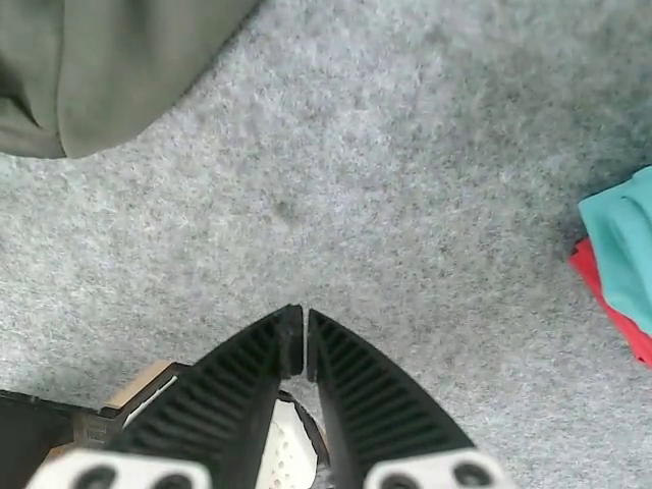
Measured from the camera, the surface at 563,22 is 14.8 centimeters away.
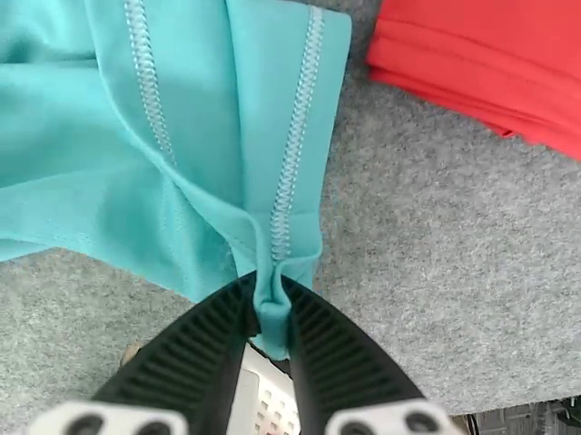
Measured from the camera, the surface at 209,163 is 16.1 centimeters away.
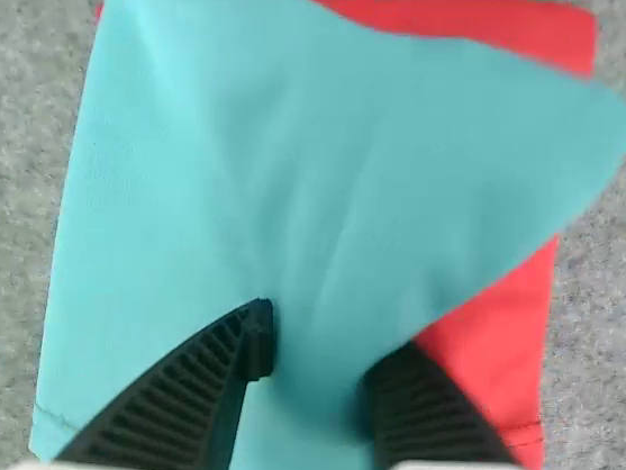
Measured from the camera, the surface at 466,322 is 15.8 centimeters away.
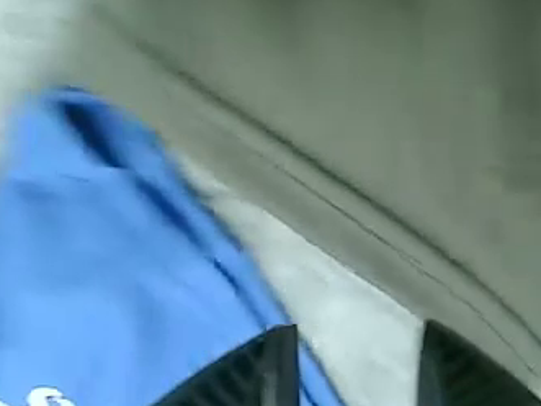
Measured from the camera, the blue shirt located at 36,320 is 22.5 centimeters away.
